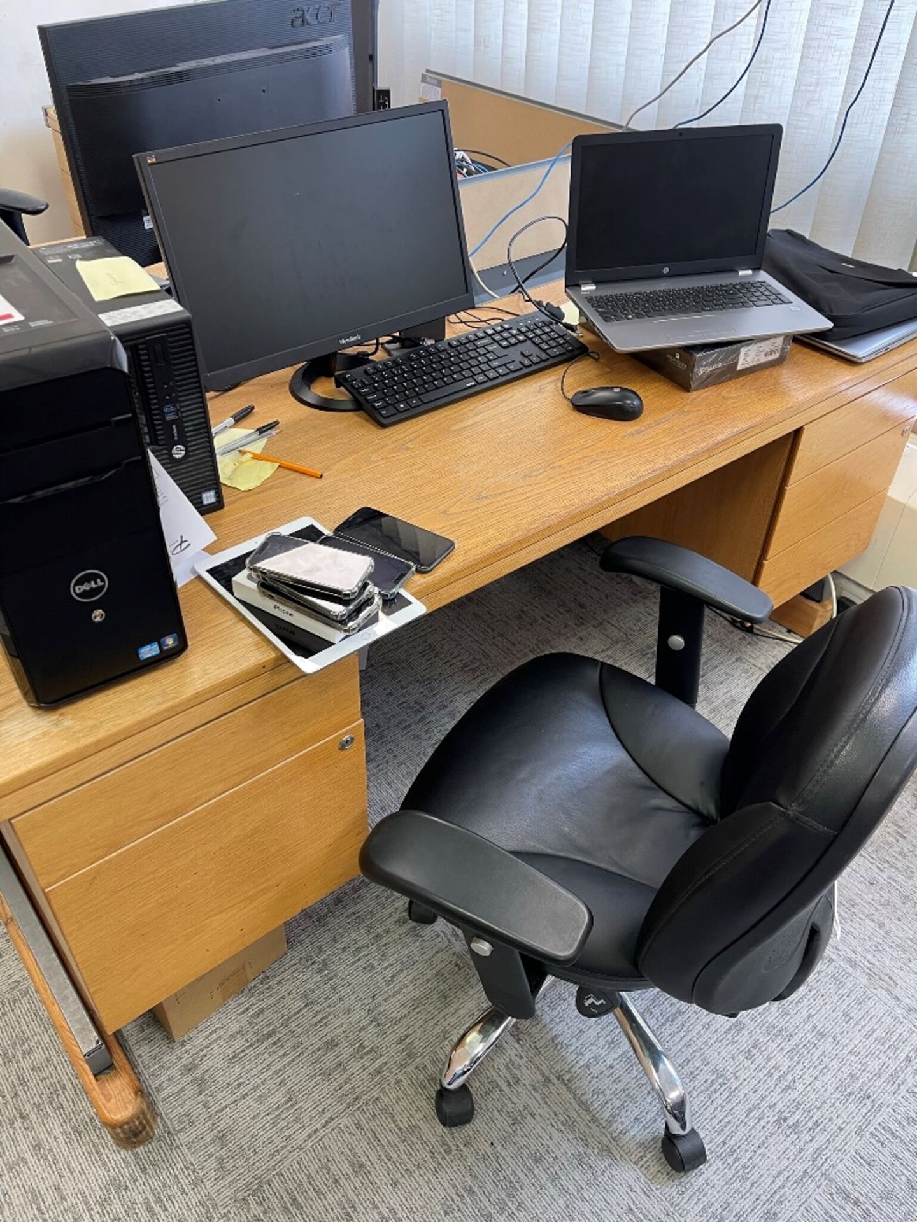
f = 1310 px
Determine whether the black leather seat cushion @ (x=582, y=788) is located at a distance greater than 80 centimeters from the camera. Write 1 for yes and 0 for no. 1
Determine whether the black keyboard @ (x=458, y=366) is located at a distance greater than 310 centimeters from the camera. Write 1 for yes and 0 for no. 0
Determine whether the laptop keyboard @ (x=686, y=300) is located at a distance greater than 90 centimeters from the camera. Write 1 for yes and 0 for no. 1
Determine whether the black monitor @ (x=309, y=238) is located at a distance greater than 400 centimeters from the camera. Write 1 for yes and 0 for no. 0
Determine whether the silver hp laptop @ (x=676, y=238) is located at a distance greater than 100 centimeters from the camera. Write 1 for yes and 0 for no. 1
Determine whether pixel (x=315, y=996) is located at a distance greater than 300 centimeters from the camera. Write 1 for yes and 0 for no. 0
